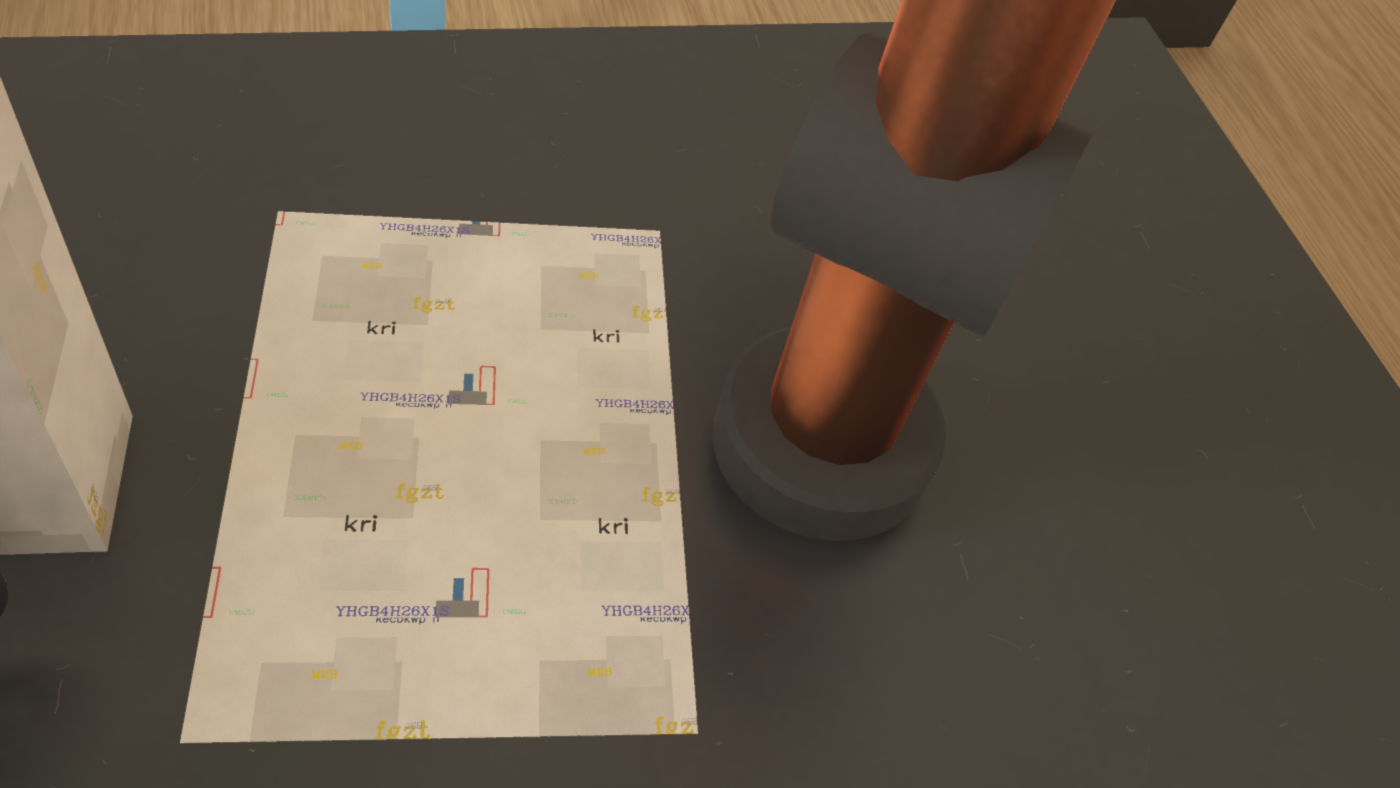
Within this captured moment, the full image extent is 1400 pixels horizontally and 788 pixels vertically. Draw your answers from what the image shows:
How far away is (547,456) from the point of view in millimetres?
586

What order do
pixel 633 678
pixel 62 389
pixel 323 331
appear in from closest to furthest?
pixel 62 389
pixel 633 678
pixel 323 331

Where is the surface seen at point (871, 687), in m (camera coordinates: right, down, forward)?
(0.077, 0.132, 0.539)

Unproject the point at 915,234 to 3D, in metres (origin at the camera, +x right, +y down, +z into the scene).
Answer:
(0.078, -0.058, 0.434)

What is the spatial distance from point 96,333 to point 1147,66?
70.7cm

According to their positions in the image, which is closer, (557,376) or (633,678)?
(633,678)

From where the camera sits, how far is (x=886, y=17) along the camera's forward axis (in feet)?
7.657

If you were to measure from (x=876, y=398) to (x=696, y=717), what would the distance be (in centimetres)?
15.9

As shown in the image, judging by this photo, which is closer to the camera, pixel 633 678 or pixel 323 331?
pixel 633 678

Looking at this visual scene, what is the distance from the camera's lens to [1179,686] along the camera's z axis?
0.563 metres

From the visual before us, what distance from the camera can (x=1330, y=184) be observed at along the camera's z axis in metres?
2.230

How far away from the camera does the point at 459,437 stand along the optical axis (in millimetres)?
585

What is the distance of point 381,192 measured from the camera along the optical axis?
2.213 feet

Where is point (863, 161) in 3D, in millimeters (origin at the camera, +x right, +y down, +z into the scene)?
(59, -84, 432)

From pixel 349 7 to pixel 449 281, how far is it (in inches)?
65.49

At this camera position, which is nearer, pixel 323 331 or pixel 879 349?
pixel 879 349

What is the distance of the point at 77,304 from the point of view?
48.6 cm

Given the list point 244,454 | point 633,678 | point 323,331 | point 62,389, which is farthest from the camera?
point 323,331

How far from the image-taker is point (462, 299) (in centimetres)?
63.7

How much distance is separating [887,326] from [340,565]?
0.263m

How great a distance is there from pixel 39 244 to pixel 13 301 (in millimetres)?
35

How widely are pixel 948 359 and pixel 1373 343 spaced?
65.01 inches

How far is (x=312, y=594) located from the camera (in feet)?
1.724
